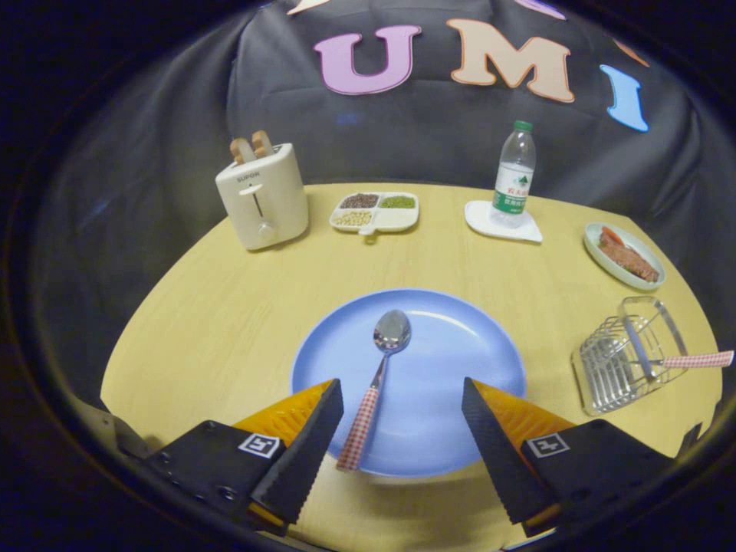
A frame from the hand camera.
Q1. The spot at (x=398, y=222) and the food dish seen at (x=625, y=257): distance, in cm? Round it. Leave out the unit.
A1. 43

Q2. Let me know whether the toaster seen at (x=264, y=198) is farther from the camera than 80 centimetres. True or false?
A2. false

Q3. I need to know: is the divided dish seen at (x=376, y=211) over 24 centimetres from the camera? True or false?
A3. true

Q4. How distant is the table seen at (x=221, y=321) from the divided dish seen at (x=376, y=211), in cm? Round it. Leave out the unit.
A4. 33

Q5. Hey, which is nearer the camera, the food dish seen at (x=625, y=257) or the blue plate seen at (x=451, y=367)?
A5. blue plate

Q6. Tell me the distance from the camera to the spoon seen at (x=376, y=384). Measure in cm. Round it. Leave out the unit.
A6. 20

